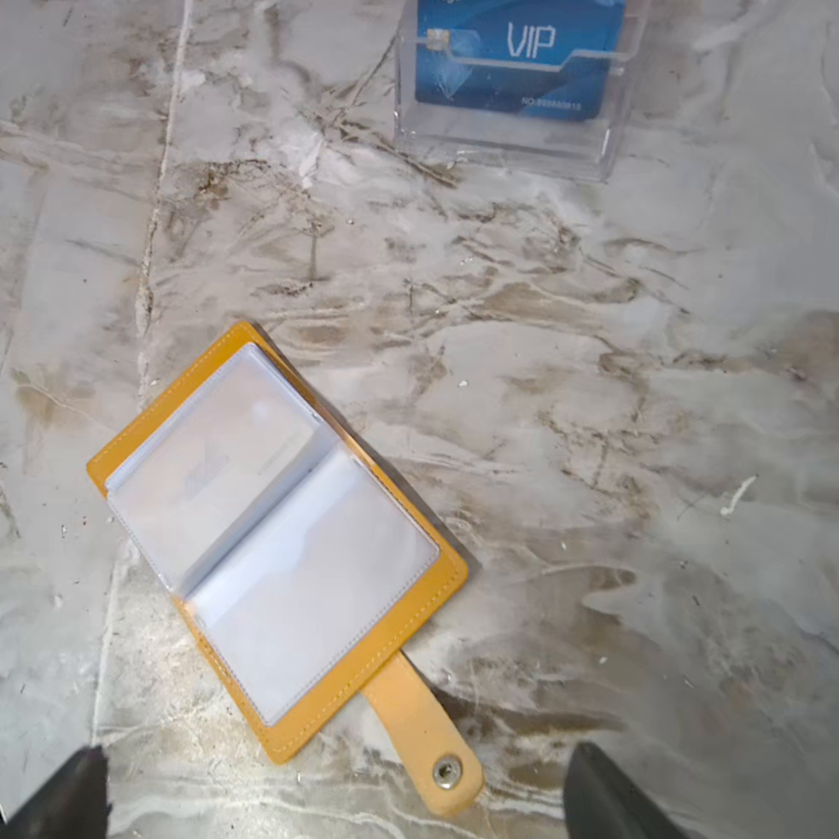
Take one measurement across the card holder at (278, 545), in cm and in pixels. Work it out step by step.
Actual span ~ 20.6 cm
Opposite edges: (153, 402), (482, 789)
Span in the image = sqrt((482 - 153)**2 + (789 - 402)**2) = 508 px
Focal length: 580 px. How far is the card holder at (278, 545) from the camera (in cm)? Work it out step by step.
Depth = focal length * actual span / span in the image = 580 * 20.6 / 508 = 23.5 cm
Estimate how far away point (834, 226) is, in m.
0.234
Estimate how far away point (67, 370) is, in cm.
30.9
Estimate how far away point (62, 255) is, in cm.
33.5
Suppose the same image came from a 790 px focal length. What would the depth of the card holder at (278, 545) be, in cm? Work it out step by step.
Depth = focal length * actual span / span in the image = 790 * 20.6 / 508 = 32.0 cm
